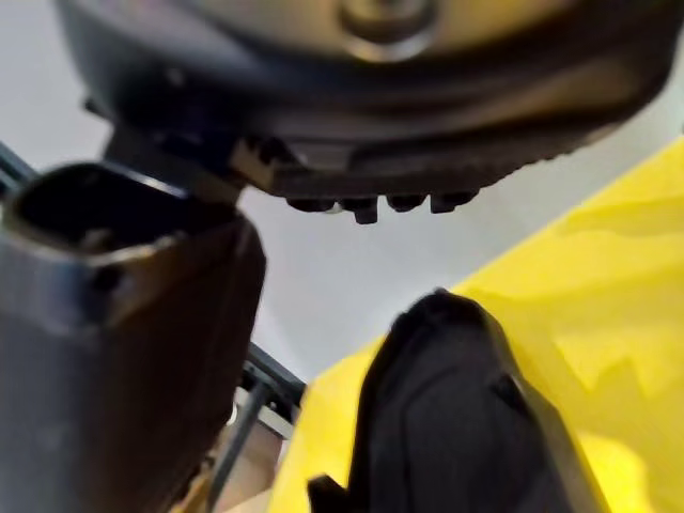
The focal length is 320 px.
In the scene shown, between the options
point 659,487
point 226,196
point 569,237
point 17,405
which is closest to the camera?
point 17,405

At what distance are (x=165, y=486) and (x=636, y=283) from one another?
0.217 meters

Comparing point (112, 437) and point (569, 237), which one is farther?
point (569, 237)

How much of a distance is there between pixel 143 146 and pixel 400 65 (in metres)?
0.043

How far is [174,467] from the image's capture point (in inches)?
2.27

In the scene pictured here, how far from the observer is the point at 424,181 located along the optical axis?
7.0 centimetres

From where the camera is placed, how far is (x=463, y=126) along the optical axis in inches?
2.04

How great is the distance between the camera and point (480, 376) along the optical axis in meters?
0.172

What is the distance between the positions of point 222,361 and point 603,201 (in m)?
0.274

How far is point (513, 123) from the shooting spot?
52 mm

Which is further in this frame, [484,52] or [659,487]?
[659,487]

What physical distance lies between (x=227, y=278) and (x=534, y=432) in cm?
13.8

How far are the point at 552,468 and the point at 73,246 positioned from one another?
0.515 feet

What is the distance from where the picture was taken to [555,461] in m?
0.122

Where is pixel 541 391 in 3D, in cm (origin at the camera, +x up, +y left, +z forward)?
(-6.6, -9.8, 16.6)

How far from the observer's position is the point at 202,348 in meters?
0.057

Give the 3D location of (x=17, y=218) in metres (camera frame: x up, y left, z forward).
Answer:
(0.005, 0.040, 0.039)

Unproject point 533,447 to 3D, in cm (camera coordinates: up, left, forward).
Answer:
(-7.4, -7.3, 12.9)

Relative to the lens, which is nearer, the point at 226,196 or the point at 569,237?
the point at 226,196

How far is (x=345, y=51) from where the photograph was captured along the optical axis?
0.138 ft

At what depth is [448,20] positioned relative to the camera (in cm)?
4.0

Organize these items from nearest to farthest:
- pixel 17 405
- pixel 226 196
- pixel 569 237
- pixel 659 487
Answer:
pixel 17 405 → pixel 226 196 → pixel 659 487 → pixel 569 237
